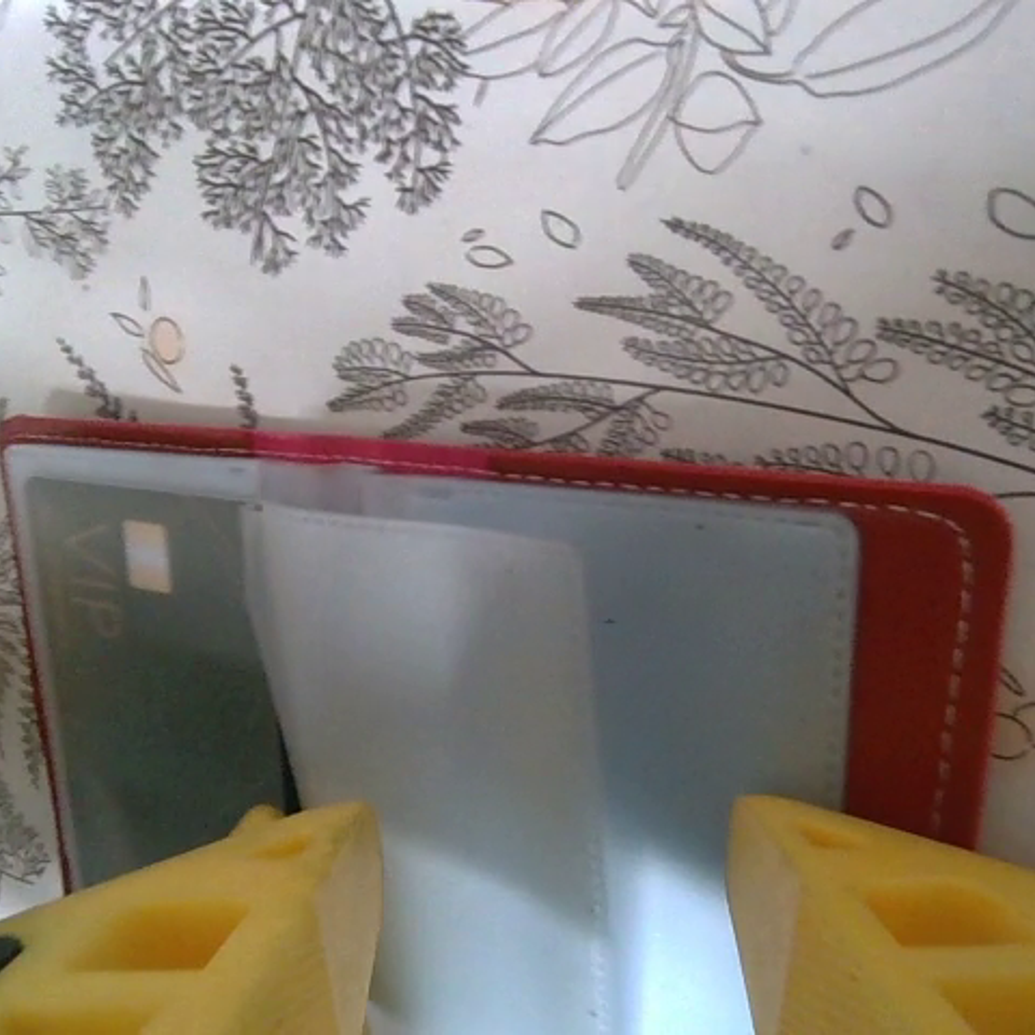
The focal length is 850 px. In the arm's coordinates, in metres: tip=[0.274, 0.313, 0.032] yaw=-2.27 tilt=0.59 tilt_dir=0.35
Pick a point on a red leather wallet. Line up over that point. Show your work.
Red leather wallet: at (917, 626)
Spot straight below the gripper: (608, 787)
Gap right in the image ≈ 0.034 m
Gap up in the image ≈ 0.025 m
Image right, in the arm's axes = (cos(yaw), sin(yaw)) = (cos(-2.27), sin(-2.27)) = (-0.644, -0.765)
Image up, in the arm's axes = (-sin(yaw), cos(yaw)) = (0.765, -0.644)
Move = gap right × image right + gap up × image up = 0.034 × (-0.644, -0.765) + 0.025 × (0.765, -0.644) = (-0.003, -0.042) m
Goal = tip + move = (0.274, 0.313) + (-0.003, -0.042) = (0.271, 0.271) m
Length of the move = √((-0.003)² + (-0.042)²) = 0.042 m
Lined up to begin with (within 0.02 m)? 0.042 ≥ 0.02, so no
